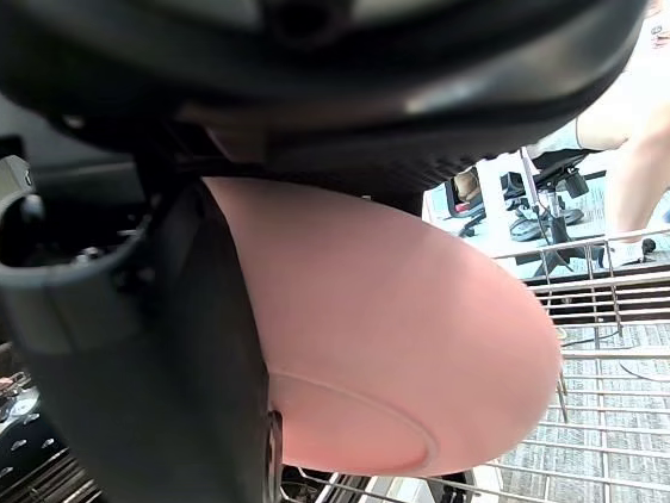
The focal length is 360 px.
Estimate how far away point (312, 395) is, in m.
0.10
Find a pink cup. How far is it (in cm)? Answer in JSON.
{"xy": [403, 356], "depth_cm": 8.9}
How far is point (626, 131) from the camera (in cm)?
90.3
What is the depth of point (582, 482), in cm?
23.8
